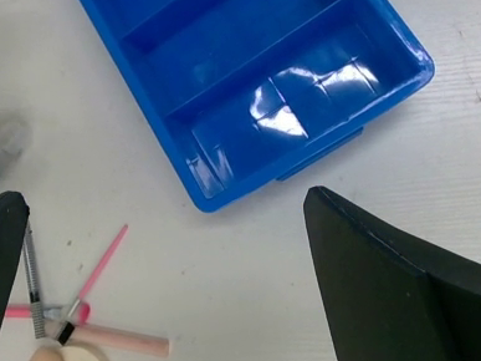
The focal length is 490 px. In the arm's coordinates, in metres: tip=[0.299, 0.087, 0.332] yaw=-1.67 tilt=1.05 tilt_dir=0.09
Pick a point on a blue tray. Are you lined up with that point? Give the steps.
Blue tray: pixel (307, 50)
Going straight down, the gripper lands at: (286, 201)
Offset right in the picture ≈ 0.026 m
Offset up in the picture ≈ 0.131 m
Picture right, in the arm's axes = (cos(yaw), sin(yaw)) = (cos(-1.67), sin(-1.67)) = (-0.099, -0.995)
Picture up, in the arm's axes = (-sin(yaw), cos(yaw)) = (0.995, -0.099)
Move = offset right * picture right + offset up * picture up = 0.026 * (-0.099, -0.995) + 0.131 * (0.995, -0.099) = (0.128, -0.039) m
Goal = tip + move = (0.299, 0.087) + (0.128, -0.039) = (0.427, 0.048) m
Distance to move = sqrt(0.128^2 + (-0.039)^2) = 0.134 m
Lined up (within 0.02 m)? 0.134 >= 0.02, so no
